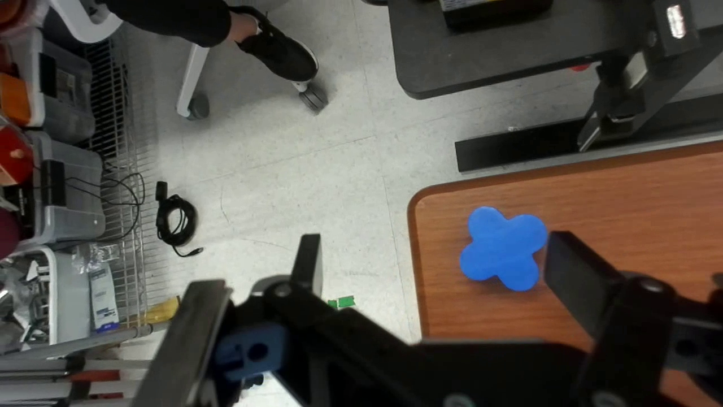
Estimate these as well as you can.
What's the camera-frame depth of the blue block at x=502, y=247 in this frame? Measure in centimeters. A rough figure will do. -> Looks like 20 cm.
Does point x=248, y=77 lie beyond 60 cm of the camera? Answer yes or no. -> yes
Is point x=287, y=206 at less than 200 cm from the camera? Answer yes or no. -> yes
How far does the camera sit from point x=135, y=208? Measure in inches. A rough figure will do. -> About 47 in from the camera.
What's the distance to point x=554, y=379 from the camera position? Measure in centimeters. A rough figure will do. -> 8 cm or so.
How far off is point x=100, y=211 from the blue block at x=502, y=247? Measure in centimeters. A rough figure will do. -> About 125 cm apart.
